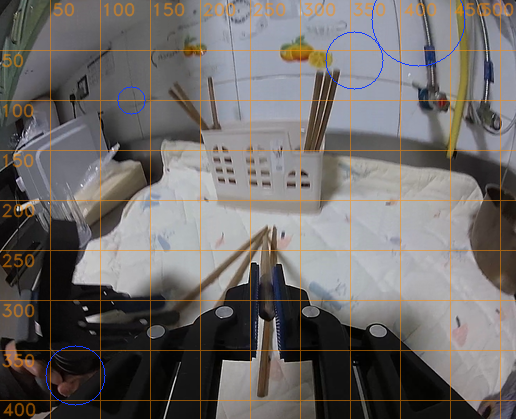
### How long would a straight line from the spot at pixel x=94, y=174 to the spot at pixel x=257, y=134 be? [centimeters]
44.0 centimeters

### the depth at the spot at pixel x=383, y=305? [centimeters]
19.5 centimeters

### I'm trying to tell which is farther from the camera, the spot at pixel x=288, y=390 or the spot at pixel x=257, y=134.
the spot at pixel x=257, y=134

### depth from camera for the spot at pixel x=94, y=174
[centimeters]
44.3 centimeters

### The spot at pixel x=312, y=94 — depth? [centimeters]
37.2 centimeters

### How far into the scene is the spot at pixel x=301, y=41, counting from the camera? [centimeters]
31.7 centimeters

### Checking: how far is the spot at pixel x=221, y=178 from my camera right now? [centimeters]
37.3 centimeters

